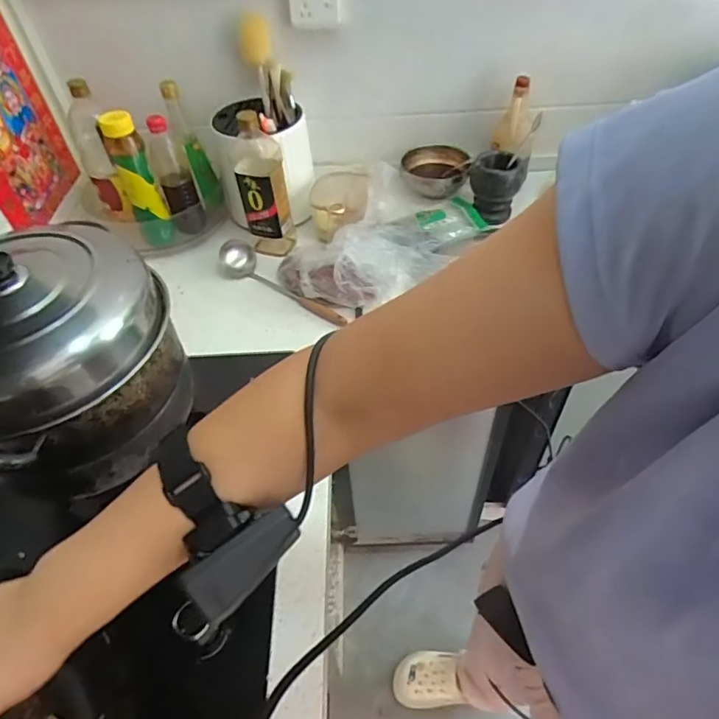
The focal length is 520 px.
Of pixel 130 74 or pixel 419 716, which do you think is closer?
pixel 130 74

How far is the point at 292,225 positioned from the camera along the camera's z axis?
105.3cm

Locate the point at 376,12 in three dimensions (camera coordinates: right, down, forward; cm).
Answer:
(2.9, -58.2, 86.6)

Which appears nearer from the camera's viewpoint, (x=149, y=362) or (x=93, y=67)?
(x=149, y=362)

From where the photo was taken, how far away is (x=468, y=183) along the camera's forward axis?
110.5cm

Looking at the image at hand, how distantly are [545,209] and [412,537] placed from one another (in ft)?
4.180

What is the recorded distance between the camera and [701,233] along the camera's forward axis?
6.75 inches

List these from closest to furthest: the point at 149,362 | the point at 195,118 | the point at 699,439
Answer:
1. the point at 699,439
2. the point at 149,362
3. the point at 195,118

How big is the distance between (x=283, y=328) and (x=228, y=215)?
0.310 m

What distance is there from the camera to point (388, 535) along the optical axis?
1.381m

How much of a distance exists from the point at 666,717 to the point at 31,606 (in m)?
0.343

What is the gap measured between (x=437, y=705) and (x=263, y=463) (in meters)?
1.163

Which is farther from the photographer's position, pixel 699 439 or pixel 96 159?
pixel 96 159

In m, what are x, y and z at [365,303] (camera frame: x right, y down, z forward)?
(0.010, -0.100, 0.921)

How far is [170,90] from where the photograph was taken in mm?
908

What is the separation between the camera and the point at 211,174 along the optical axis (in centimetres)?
102.8

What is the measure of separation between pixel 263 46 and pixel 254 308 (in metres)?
0.467

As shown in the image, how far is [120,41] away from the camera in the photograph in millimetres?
978

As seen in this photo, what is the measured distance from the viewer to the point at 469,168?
1063mm

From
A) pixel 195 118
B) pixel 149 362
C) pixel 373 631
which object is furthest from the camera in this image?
pixel 373 631

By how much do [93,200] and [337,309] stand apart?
21.91 inches

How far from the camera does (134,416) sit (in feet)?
1.923

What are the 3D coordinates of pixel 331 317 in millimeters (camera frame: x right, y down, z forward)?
(-51, -75, 934)
